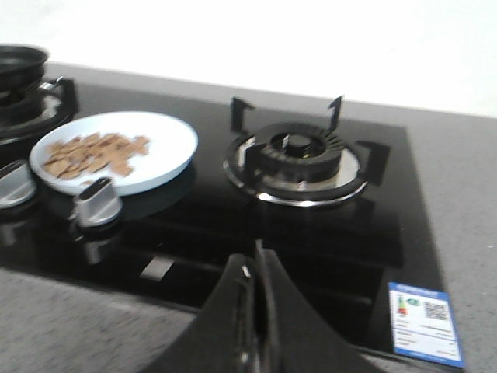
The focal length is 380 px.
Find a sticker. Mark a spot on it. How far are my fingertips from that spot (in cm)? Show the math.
Where the fingertips would meet: at (255, 282), depth ≈ 11.7 cm
Sticker: at (423, 318), depth ≈ 29.3 cm
Ahead = object depth - fingertip depth = 29.3 - 11.7 = 17.6 cm
Right of the fingertips ≈ 13.2 cm
Down from the fingertips ≈ 7.5 cm
Total distance = sqrt(ahead^2 + right^2 + down^2) = sqrt(17.6^2 + 13.2^2 + 7.5^2) = 23.2 cm
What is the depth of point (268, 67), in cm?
70.9
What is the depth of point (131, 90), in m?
0.689
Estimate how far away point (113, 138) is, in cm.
49.1
